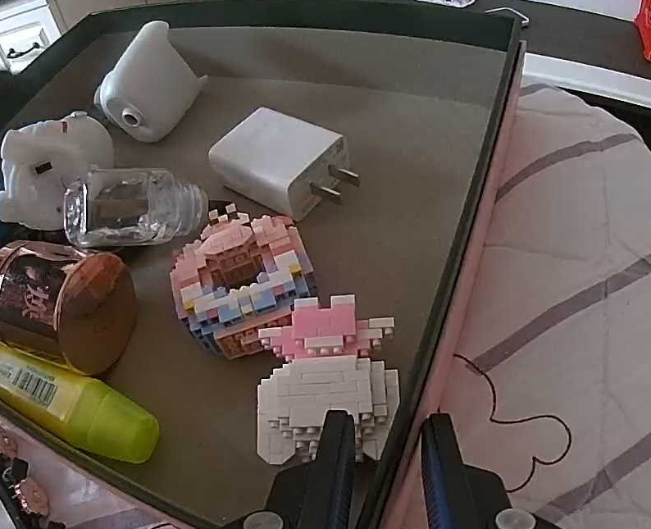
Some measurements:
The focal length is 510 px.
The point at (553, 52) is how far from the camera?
841 millimeters.
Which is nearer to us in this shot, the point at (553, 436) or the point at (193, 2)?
The point at (553, 436).
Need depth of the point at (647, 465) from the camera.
131 millimeters.
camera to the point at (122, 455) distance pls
152 millimeters.
